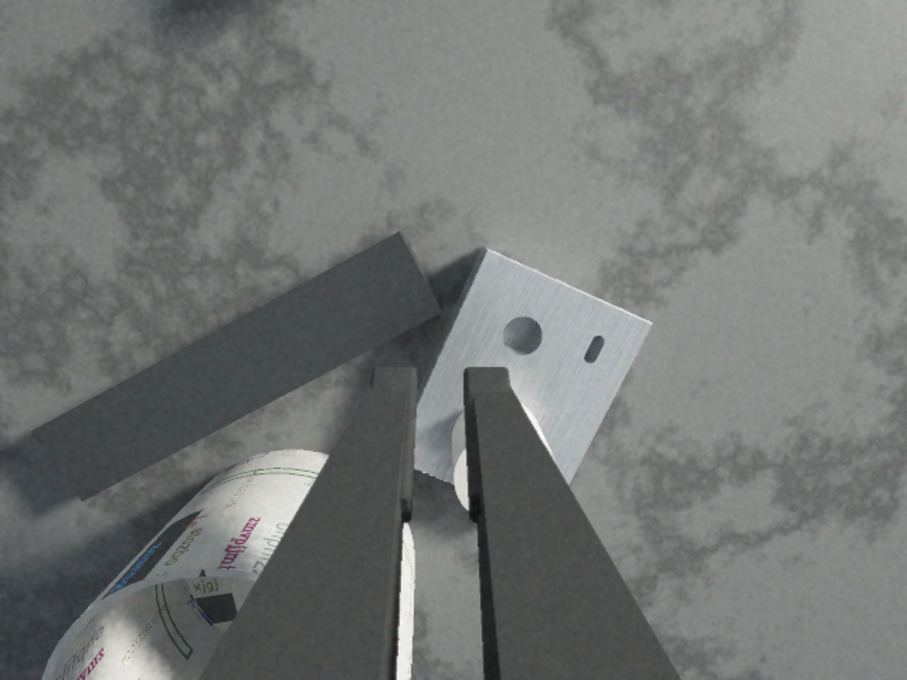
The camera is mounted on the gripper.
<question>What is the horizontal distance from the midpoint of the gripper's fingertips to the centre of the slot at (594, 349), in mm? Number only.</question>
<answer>53</answer>
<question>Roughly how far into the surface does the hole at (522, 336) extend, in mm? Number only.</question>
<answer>13</answer>
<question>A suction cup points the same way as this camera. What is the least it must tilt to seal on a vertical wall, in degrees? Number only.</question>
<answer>78</answer>
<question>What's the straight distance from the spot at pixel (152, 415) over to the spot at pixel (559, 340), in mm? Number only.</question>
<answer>144</answer>
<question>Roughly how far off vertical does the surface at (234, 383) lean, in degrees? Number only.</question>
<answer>90</answer>
